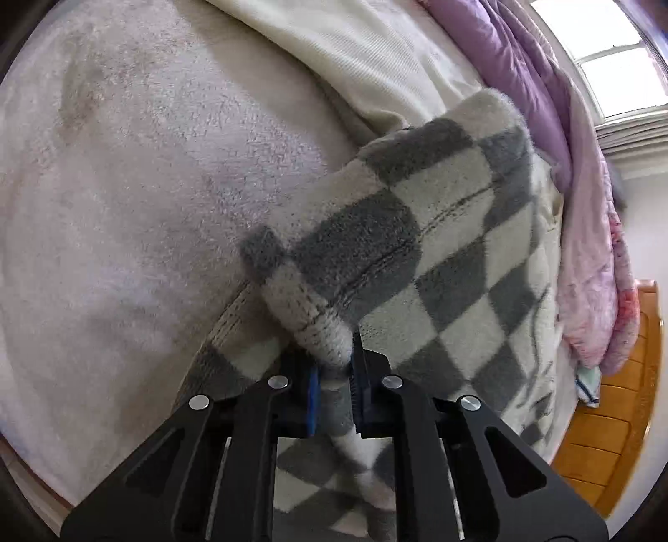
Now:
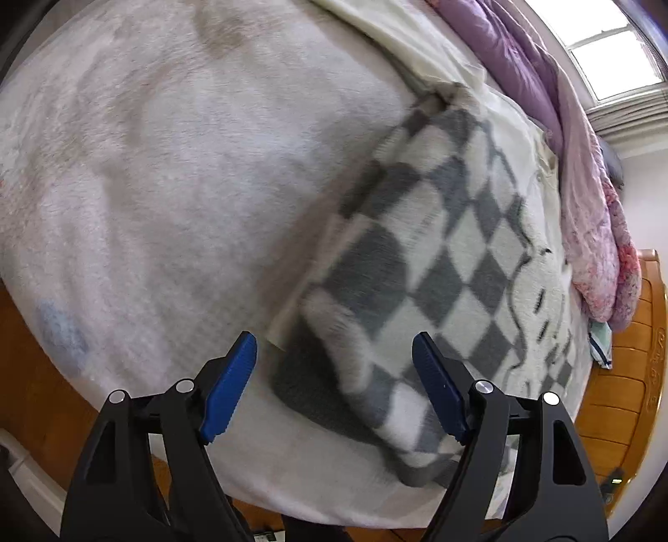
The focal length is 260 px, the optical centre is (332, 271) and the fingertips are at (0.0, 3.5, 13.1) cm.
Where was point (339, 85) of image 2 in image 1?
[207, 157]
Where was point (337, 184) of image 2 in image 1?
[192, 330]
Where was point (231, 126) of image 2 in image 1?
[68, 259]
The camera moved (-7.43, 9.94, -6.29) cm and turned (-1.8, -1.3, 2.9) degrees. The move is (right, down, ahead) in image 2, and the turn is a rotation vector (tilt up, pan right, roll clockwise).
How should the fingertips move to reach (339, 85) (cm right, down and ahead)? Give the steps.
Same point in image 1: (207, 157)
Lens distortion: too large to triangulate
Estimated depth ≈ 18.7 cm
Right of the camera ≈ 0.6 cm
Down from the camera ≈ -16.5 cm
From the fingertips = (right, down, depth) - fingertips = (0.6, -16.5, 18.7) - (0.0, 3.5, 13.1) = (0.6, -20.0, 5.6) cm
Would closing now pinch that exact spot? no
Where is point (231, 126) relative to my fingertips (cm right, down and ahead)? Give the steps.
Same point in image 1: (68, 259)
Lens distortion: too large to triangulate
Estimated depth ≈ 15.4 cm
Right of the camera ≈ -7.2 cm
Down from the camera ≈ -10.3 cm
From the fingertips = (right, down, depth) - fingertips = (-7.2, -10.3, 15.4) - (0.0, 3.5, 13.1) = (-7.2, -13.8, 2.3) cm
Would closing now pinch that exact spot? no
